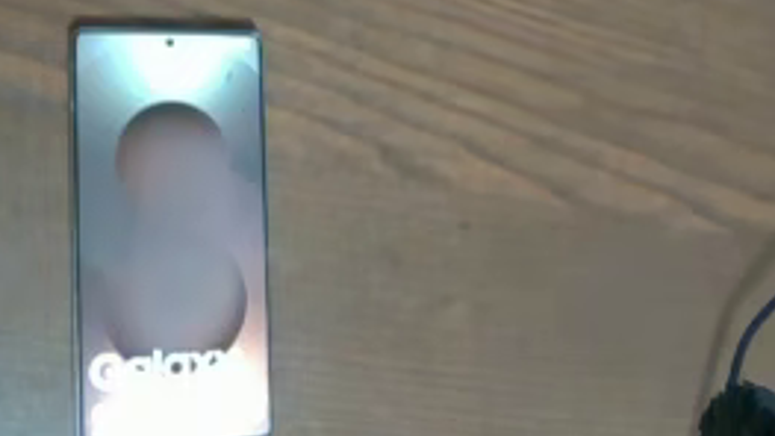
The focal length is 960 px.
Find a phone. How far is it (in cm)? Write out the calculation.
Position in the image: (166, 75)
Edge pixels: (76, 243), (267, 240)
Size in the image = sqrt((267 - 76)^2 + (243 - 240)^2) = 191 px
Real size: about 7.8 cm
Depth = focal length * real size / size in the image = 960 * 7.8 / 191 = 39.2 cm
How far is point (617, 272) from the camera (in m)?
0.461
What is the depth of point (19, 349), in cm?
35.4
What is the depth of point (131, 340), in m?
0.369
